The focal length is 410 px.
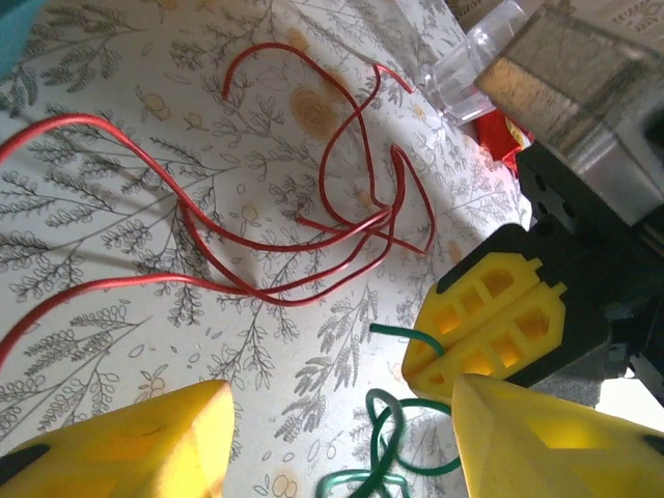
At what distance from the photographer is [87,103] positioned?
0.564ft

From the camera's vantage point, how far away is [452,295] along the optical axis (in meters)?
0.149

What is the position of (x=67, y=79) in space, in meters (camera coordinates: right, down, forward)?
(-0.113, -0.072, 0.169)

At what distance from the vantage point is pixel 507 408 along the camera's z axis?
7.3 centimetres

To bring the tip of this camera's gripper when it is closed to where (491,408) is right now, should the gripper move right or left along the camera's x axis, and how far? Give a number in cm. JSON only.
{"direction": "right", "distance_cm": 2.7}

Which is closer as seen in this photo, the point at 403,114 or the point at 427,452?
the point at 427,452

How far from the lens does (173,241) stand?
0.180 meters

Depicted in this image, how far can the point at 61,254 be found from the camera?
0.150 m

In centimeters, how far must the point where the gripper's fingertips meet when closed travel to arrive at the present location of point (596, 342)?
7.3

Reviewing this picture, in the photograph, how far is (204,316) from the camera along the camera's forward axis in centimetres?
18.0

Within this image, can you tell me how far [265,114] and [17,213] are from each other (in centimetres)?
13.7

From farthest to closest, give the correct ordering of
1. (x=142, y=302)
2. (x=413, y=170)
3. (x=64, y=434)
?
(x=413, y=170) > (x=142, y=302) > (x=64, y=434)

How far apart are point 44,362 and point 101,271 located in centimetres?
3.7

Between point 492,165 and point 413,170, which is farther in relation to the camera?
point 492,165

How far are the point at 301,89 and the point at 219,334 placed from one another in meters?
0.171

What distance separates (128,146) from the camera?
175mm

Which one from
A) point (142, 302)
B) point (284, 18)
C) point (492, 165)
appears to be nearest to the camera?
point (142, 302)

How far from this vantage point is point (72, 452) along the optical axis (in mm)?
63

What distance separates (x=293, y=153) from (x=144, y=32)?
9.7 cm

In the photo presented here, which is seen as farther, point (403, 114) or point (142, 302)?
point (403, 114)

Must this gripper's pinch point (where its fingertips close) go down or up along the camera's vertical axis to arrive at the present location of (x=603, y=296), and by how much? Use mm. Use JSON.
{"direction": "up", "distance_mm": 21}

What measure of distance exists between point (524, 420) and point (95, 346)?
145mm

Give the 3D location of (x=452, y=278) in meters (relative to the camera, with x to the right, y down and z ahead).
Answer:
(0.044, 0.011, 0.151)

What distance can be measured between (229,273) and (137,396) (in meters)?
0.063

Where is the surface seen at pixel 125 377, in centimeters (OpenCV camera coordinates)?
(-8.0, 4.8, 15.2)

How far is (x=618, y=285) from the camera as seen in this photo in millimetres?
113

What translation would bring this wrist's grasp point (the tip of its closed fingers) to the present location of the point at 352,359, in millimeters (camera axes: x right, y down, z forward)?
(8, 28, 136)
